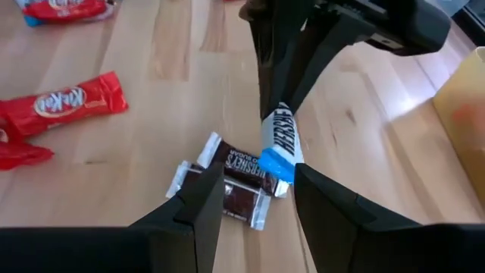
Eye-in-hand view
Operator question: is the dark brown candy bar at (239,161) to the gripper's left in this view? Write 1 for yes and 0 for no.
1
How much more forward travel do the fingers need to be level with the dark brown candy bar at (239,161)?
87 mm
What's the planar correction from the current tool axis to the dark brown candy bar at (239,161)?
12 mm left and 37 mm down
